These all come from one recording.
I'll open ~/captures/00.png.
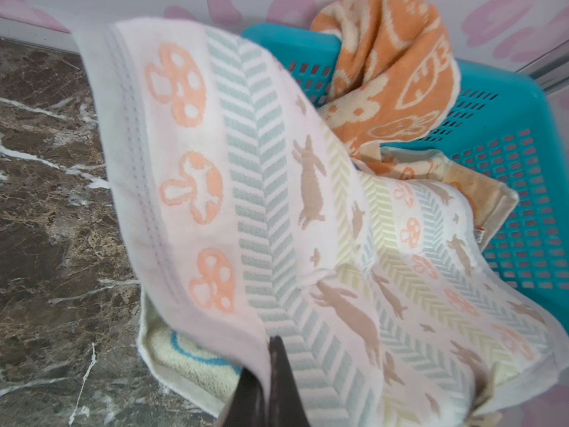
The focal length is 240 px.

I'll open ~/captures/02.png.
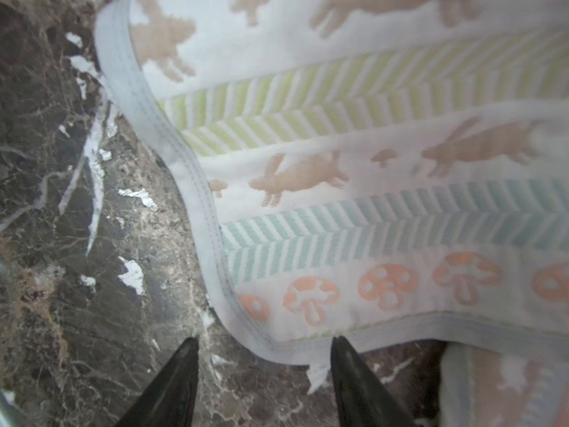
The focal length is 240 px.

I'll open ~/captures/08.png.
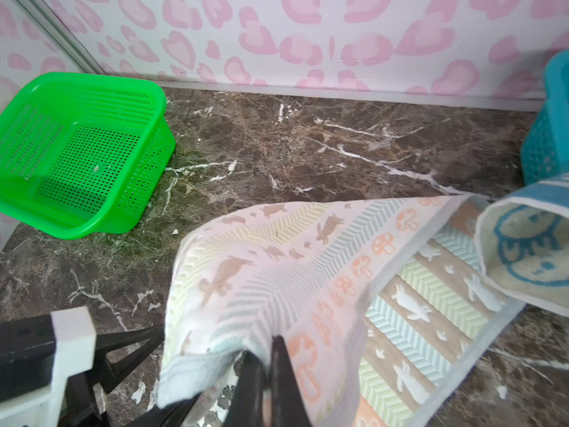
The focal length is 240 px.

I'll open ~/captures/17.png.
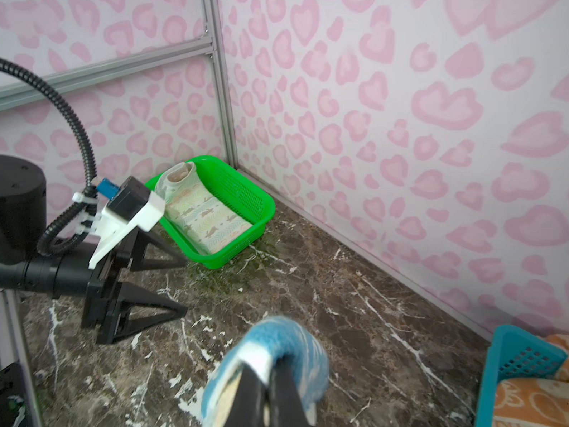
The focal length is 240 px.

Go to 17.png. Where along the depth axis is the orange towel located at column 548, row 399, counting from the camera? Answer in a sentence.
The orange towel located at column 548, row 399 has a depth from the camera of 0.420 metres.
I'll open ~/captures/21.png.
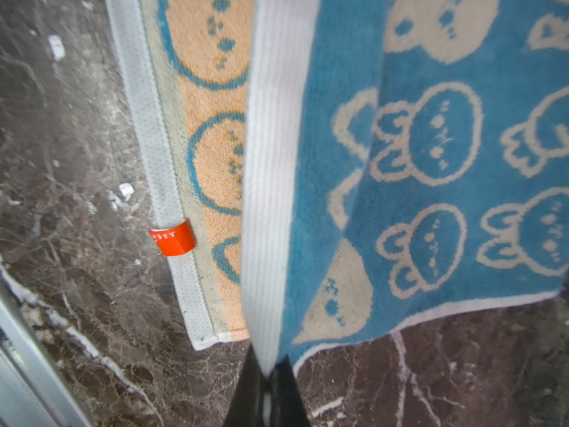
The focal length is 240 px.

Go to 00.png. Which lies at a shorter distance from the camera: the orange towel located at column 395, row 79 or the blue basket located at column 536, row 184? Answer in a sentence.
Checking the orange towel located at column 395, row 79 against the blue basket located at column 536, row 184, the one with less depth is the orange towel.
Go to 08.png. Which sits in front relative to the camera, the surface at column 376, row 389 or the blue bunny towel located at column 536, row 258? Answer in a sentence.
Looking at the surface at column 376, row 389 and the blue bunny towel located at column 536, row 258, the camera sits closer to the blue bunny towel located at column 536, row 258.
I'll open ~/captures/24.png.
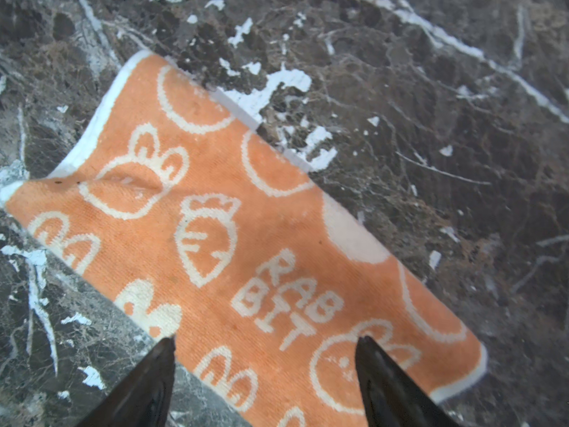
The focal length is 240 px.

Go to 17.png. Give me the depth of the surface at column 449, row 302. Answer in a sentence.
The camera is separated from the surface at column 449, row 302 by 0.597 metres.
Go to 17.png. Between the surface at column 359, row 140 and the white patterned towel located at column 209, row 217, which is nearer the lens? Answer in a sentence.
Between the surface at column 359, row 140 and the white patterned towel located at column 209, row 217, the nearer to the camera turns out to be the surface at column 359, row 140.
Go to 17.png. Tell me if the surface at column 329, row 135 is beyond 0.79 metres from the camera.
no
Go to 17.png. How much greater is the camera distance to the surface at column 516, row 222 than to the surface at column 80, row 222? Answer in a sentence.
Relative to the surface at column 80, row 222, the surface at column 516, row 222 is further back by 0.207 metres.
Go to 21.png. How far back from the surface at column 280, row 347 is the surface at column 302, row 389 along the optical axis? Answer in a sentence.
From the camera, the surface at column 302, row 389 is more distant than the surface at column 280, row 347 by 0.099 metres.
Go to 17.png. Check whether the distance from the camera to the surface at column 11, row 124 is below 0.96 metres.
yes
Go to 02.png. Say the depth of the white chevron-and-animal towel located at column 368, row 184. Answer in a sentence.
The white chevron-and-animal towel located at column 368, row 184 sits 0.125 metres from the camera.
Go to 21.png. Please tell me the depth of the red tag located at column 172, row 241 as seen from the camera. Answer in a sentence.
Measured from the camera, the red tag located at column 172, row 241 is 0.125 metres away.
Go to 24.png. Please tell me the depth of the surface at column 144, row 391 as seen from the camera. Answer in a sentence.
The camera's distance to the surface at column 144, row 391 comes out to 0.068 metres.
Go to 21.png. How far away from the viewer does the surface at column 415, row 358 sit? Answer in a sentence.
Seen from the camera, the surface at column 415, row 358 lies at a depth of 0.189 metres.
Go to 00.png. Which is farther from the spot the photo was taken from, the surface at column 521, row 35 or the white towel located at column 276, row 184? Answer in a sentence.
Between the surface at column 521, row 35 and the white towel located at column 276, row 184, the one lying at greater depth is the surface at column 521, row 35.
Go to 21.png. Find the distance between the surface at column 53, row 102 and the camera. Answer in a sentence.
The z-distance from the camera to the surface at column 53, row 102 is 0.103 metres.
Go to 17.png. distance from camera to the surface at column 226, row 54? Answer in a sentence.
The distance between the lens and the surface at column 226, row 54 is 0.687 metres.
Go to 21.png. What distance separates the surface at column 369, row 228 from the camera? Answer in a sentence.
The range from the camera to the surface at column 369, row 228 is 0.137 metres.
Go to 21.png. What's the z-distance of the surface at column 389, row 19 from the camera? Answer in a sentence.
Seen from the camera, the surface at column 389, row 19 lies at a depth of 0.115 metres.
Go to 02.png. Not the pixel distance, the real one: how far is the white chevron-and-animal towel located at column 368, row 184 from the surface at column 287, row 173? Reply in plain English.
Straight-line distance, the white chevron-and-animal towel located at column 368, row 184 to the surface at column 287, row 173: 0.041 metres.
